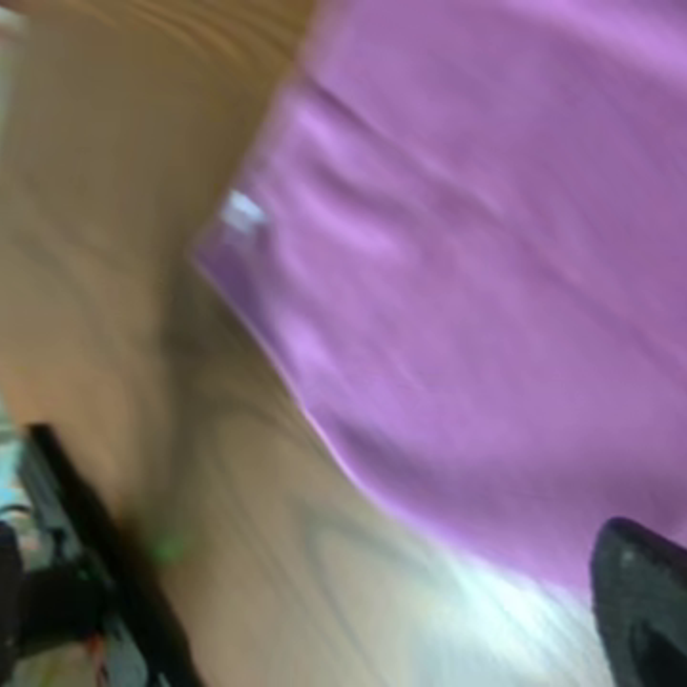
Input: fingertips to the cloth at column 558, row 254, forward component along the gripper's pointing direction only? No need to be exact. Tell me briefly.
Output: Looks like 7 inches.
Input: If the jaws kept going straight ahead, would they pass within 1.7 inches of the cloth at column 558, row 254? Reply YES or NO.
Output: NO
